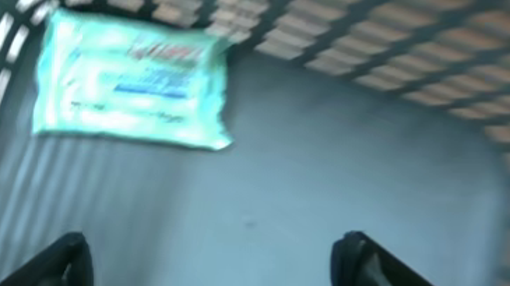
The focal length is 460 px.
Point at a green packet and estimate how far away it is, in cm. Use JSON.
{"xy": [130, 74], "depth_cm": 28.6}
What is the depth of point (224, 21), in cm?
28.4
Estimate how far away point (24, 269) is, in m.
0.074
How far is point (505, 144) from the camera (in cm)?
32.6
